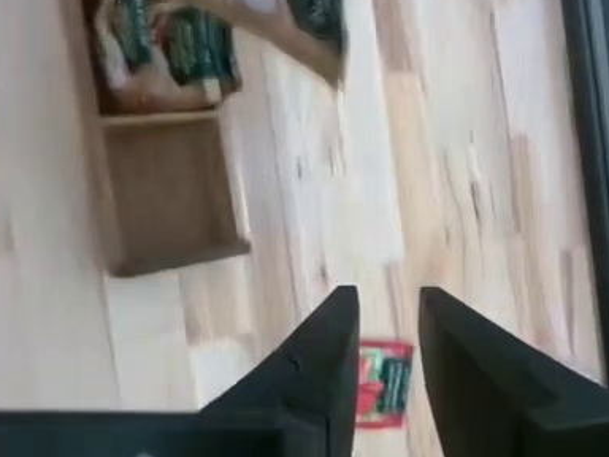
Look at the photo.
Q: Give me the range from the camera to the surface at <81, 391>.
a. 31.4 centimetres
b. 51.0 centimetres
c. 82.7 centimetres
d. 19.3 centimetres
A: a. 31.4 centimetres
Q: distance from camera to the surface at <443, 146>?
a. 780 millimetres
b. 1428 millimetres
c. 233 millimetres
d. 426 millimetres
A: d. 426 millimetres
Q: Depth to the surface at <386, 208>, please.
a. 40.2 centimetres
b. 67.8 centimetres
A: a. 40.2 centimetres
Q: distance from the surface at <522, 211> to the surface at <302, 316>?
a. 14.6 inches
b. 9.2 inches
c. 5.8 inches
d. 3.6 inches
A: b. 9.2 inches
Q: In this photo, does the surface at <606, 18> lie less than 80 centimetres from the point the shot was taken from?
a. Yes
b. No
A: b. No
